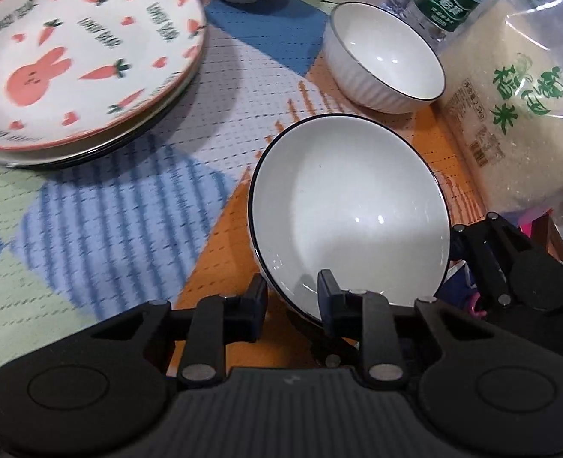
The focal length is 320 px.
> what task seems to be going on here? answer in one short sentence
the gripper seems to be picking up or setting down a black cup with a white inside.
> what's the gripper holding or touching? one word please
cup
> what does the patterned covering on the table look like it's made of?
woven fabric
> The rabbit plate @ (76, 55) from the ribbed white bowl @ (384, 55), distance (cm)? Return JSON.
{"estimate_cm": 27.4}
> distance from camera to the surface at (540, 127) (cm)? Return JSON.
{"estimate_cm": 19.2}
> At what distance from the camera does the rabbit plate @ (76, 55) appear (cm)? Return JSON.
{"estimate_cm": 17.1}
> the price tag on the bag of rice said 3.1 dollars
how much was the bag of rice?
3.1 dollars
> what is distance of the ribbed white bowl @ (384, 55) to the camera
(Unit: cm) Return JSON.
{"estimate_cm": 26.8}
